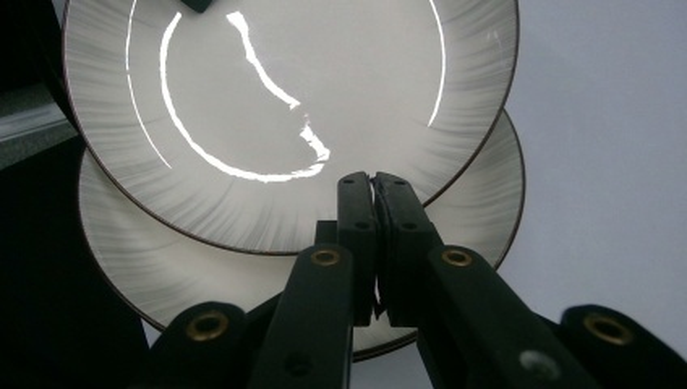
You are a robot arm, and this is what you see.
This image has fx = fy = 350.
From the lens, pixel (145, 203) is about 12.8 centimetres away.
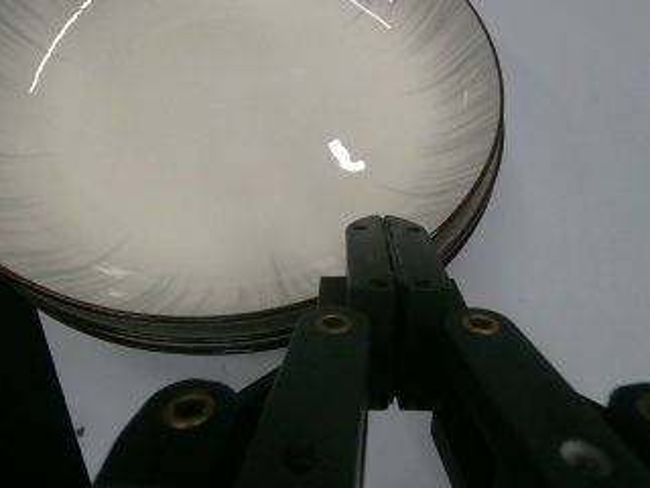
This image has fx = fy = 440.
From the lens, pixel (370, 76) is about 18.2 centimetres away.
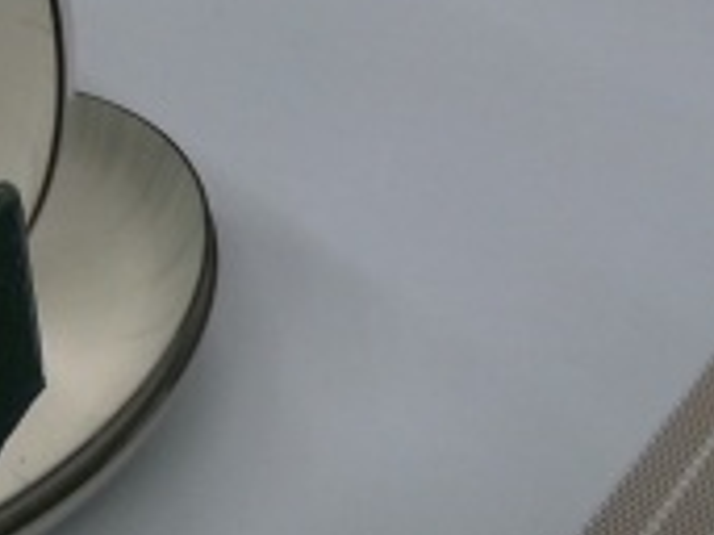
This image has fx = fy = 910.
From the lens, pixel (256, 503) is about 22.7 centimetres away.
